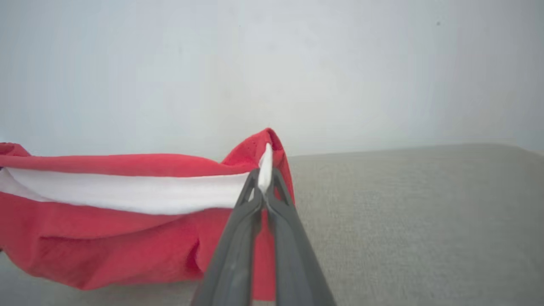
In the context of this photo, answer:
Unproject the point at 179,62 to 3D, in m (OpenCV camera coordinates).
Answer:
(-0.193, -0.188, 0.435)

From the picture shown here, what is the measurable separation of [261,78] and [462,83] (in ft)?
1.341

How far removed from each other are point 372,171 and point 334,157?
6.2 cm

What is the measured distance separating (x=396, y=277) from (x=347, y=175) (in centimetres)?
13.5

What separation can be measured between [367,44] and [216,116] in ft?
1.127

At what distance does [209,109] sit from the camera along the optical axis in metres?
0.477

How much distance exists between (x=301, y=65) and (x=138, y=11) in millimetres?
346

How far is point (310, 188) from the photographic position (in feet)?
0.885

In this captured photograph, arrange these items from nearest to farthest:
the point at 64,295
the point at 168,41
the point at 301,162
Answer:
the point at 64,295 → the point at 301,162 → the point at 168,41

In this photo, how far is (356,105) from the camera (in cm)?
44.3

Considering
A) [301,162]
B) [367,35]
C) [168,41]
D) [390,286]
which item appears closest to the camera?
[390,286]

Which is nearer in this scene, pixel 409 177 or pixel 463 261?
pixel 463 261

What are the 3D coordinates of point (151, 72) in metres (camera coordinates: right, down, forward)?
(-0.261, -0.173, 0.447)

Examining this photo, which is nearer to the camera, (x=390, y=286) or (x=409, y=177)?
(x=390, y=286)

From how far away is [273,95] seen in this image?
17.69 inches

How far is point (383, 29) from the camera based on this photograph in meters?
0.375

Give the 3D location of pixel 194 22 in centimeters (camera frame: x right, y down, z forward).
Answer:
(-15.2, -25.5, 40.5)

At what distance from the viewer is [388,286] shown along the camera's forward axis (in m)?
0.163

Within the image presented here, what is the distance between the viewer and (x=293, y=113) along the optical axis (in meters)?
0.465

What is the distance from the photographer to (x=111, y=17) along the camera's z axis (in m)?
0.412

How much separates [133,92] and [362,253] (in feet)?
1.766

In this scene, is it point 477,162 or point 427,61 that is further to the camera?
point 427,61

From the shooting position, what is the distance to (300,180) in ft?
0.943
